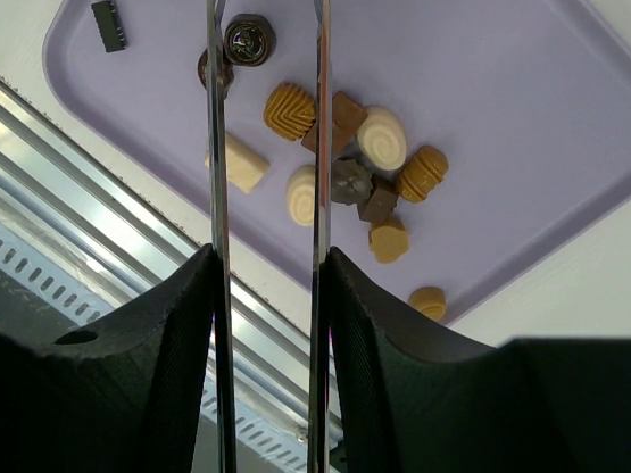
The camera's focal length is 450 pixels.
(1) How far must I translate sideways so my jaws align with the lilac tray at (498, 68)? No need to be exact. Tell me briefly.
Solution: Looks like 12 centimetres to the right.
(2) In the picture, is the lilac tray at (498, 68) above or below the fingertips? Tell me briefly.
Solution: In the picture, the lilac tray at (498, 68) is above the fingertips.
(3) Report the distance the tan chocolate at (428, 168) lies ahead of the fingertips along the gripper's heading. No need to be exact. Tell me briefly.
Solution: The tan chocolate at (428, 168): 9 centimetres.
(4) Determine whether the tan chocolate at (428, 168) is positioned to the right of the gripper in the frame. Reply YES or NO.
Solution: YES
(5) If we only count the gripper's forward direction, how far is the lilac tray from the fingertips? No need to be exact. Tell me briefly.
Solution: Approx. 12 centimetres.
